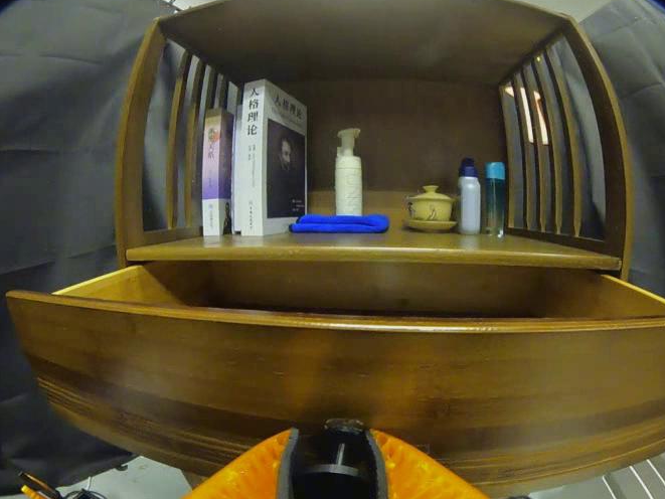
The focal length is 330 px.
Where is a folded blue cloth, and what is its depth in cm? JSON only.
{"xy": [340, 222], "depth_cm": 47.1}
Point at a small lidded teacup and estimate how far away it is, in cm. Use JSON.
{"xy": [431, 207], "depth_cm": 46.9}
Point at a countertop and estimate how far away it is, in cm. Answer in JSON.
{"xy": [542, 253], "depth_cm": 26.2}
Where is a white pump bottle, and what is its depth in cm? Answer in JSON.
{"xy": [349, 174], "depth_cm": 49.3}
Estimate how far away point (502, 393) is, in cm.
13.2
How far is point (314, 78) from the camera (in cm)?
53.7
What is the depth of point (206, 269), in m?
0.44
